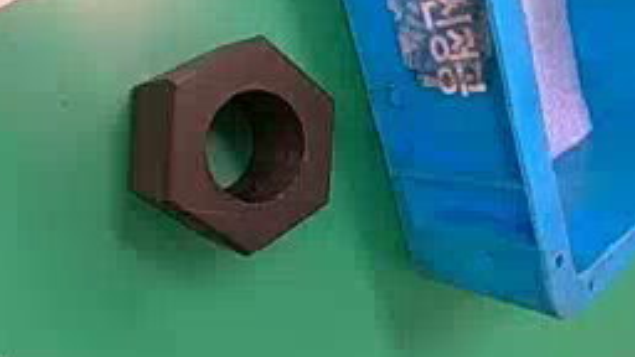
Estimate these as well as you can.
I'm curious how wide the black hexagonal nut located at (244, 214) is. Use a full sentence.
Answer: Edge to edge, the black hexagonal nut located at (244, 214) spans 0.091 m.
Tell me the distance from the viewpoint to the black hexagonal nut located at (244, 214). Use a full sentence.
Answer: The estimated depth of the black hexagonal nut located at (244, 214) from the camera is 0.235 m.
